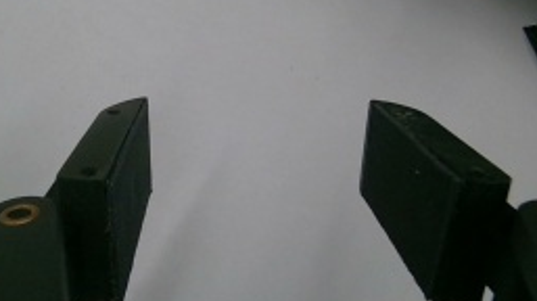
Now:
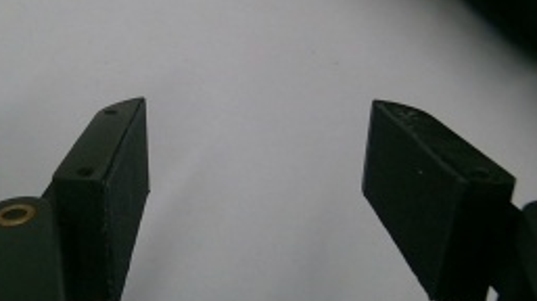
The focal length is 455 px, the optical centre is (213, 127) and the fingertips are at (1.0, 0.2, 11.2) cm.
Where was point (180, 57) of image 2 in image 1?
[173, 74]
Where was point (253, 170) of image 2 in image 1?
[254, 180]
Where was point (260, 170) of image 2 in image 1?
[260, 179]
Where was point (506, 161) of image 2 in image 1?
[503, 161]
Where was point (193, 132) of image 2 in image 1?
[191, 147]
